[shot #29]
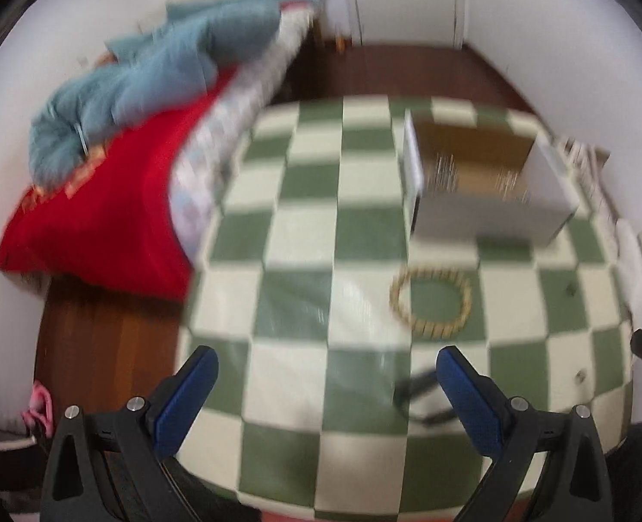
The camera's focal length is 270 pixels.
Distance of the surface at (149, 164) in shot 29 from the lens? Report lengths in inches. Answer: 13.7
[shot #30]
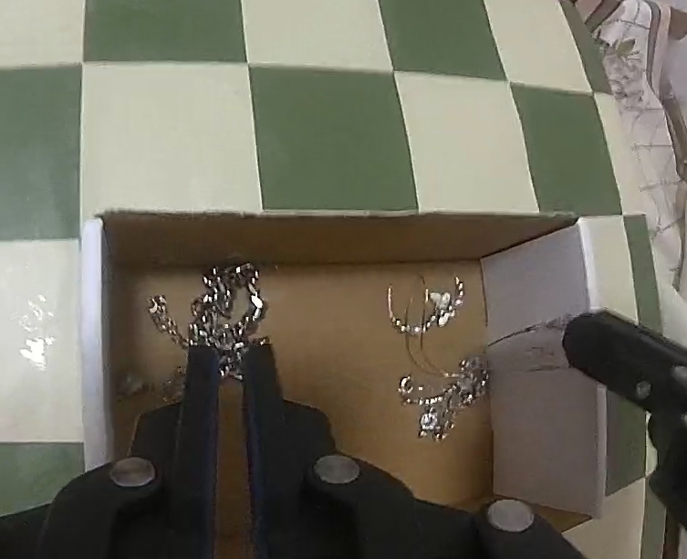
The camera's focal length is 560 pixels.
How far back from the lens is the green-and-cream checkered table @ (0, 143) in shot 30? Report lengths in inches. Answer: 7.7
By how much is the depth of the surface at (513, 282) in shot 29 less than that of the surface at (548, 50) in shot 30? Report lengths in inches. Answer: 3.9
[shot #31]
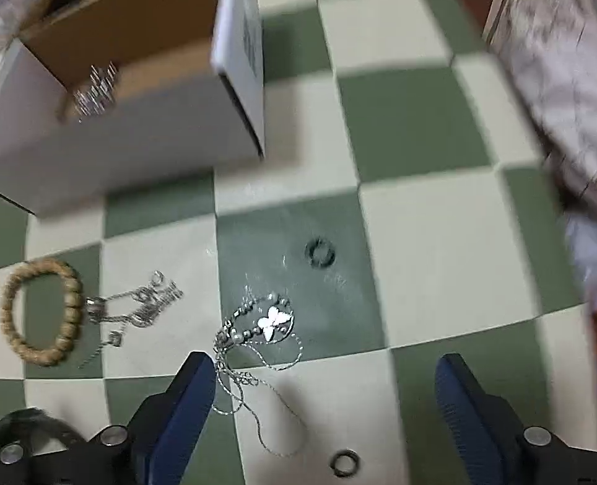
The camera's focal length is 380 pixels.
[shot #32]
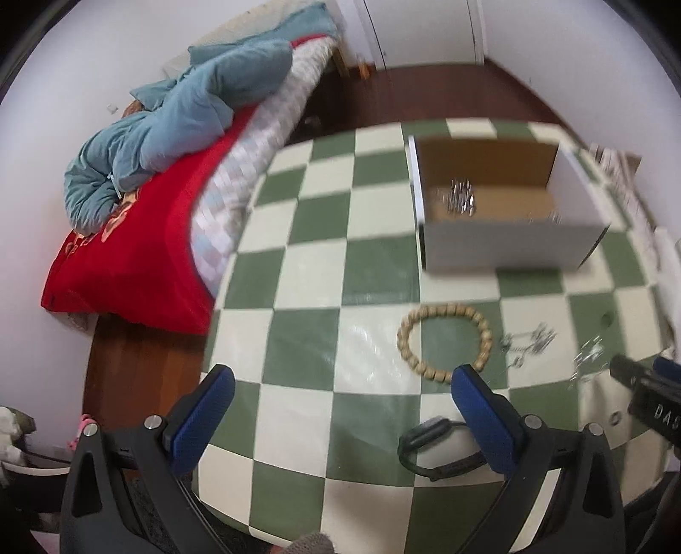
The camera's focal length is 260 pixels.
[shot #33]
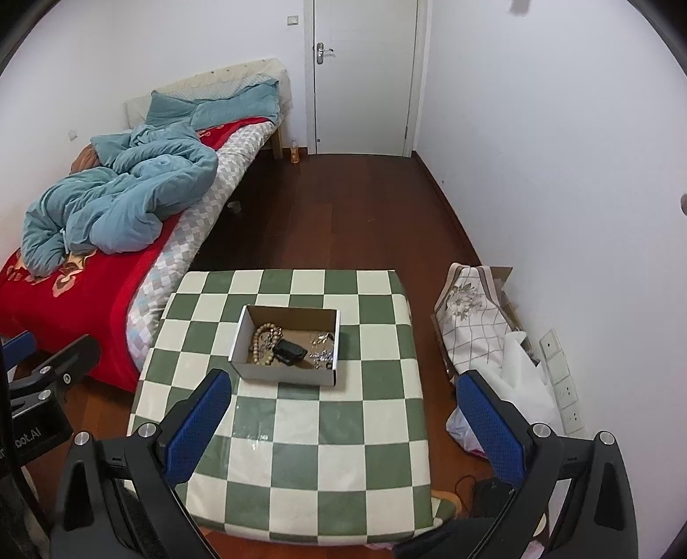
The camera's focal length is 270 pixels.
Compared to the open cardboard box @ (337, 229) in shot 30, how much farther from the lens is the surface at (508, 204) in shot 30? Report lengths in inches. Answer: 4.0
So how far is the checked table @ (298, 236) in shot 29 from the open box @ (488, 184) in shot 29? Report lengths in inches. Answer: 9.8
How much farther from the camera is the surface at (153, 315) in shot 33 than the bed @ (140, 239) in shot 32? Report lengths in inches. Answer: 7.2
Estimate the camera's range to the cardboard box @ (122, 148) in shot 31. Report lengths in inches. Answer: 7.1
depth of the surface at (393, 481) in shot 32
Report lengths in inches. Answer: 6.6
